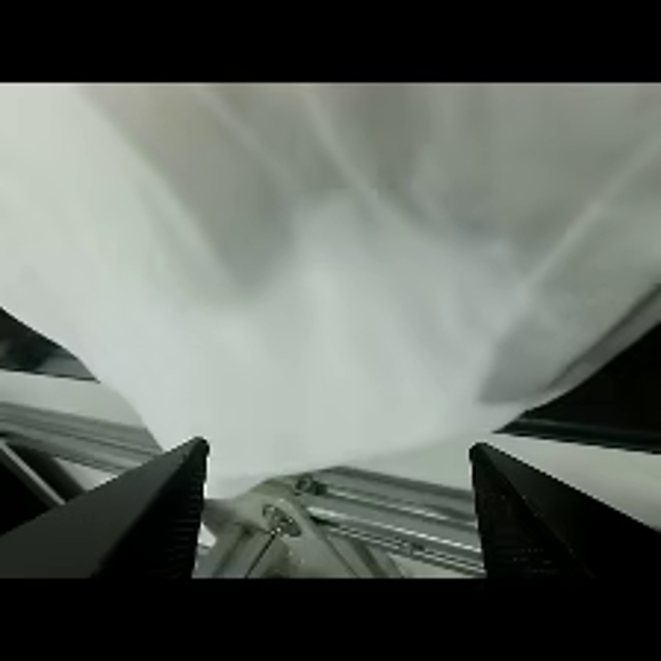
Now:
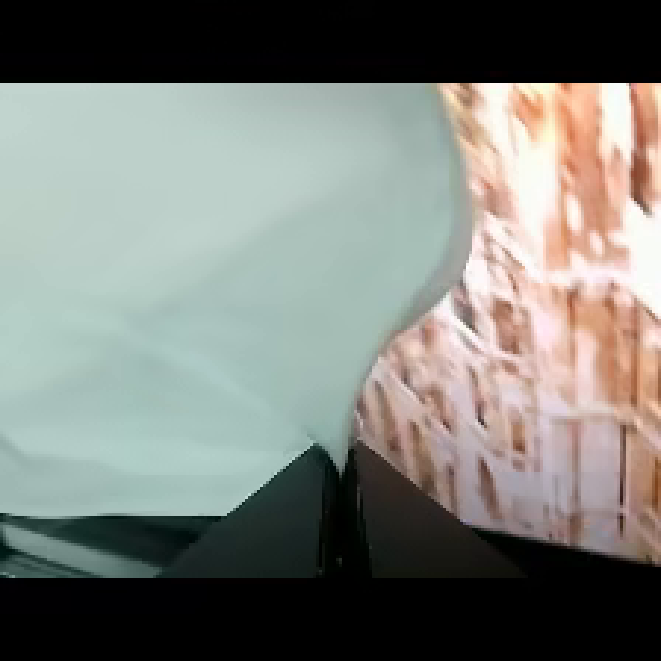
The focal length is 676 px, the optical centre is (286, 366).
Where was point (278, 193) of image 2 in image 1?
out of view
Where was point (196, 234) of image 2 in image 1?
out of view
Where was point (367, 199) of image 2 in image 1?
out of view
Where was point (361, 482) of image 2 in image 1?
on the gripper
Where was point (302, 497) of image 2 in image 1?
on the gripper
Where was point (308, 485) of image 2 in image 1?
on the gripper
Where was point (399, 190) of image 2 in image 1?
out of view
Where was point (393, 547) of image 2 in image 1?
on the gripper
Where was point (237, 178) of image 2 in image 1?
out of view
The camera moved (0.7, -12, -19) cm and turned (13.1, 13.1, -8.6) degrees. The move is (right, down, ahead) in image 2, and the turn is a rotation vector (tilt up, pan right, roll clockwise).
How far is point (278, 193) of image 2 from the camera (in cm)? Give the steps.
Same point in image 1: out of view, so can't triangulate
Depth by eye ≈ 18.8 cm
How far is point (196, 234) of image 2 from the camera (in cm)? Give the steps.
Same point in image 1: out of view, so can't triangulate
Depth by eye ≈ 20.4 cm
